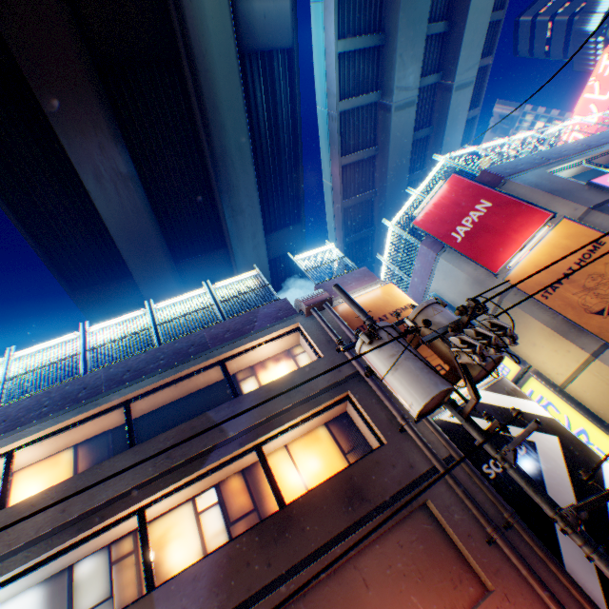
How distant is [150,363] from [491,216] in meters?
13.2

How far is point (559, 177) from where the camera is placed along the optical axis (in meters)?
11.8

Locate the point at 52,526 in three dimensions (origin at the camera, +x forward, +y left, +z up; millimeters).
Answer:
(6457, 5337, -4712)

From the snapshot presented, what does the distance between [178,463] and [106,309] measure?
18.8m

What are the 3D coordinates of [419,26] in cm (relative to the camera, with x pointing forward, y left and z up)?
(1797, -677, 1642)

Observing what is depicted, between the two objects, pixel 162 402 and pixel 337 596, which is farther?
pixel 162 402

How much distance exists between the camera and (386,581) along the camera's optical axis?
5852 mm

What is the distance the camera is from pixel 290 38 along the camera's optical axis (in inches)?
691

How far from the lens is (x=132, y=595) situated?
6.40 m

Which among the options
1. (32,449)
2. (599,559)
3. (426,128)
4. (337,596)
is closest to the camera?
(599,559)

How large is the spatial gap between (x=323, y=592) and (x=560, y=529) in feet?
14.0

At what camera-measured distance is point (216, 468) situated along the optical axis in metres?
7.34

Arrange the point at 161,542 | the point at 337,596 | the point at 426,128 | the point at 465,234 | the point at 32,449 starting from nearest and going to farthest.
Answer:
the point at 337,596
the point at 161,542
the point at 32,449
the point at 465,234
the point at 426,128

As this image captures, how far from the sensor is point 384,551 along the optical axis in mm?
6184

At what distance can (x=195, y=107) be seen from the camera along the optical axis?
1667 centimetres

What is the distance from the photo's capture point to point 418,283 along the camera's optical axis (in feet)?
47.8

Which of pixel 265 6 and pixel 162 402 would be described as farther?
pixel 265 6

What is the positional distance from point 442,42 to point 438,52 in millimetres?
619

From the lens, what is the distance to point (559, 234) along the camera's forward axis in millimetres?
10094

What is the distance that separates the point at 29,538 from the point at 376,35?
86.1 ft

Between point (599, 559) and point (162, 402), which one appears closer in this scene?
point (599, 559)

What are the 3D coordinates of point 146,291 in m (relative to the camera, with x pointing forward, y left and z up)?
(21.03, 10.94, 0.89)

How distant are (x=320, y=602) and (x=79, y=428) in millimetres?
7506
